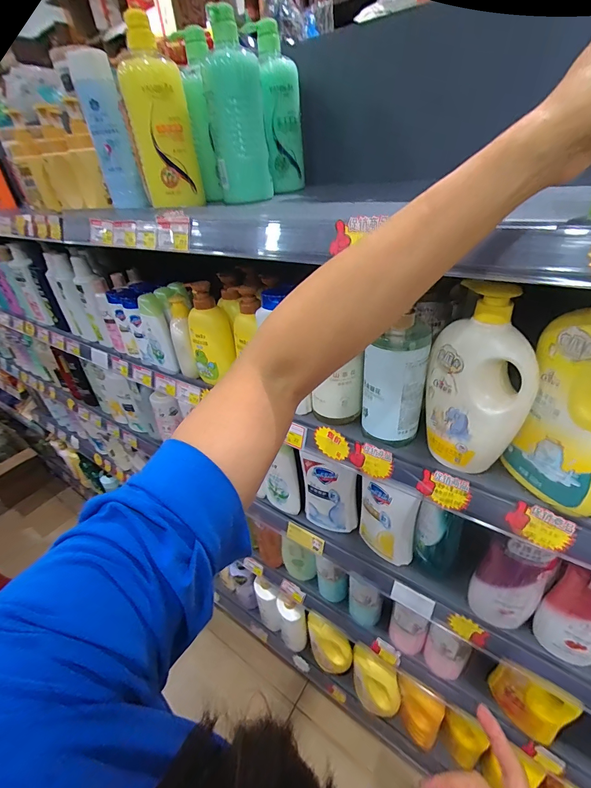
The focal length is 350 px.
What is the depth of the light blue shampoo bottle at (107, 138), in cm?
55.7
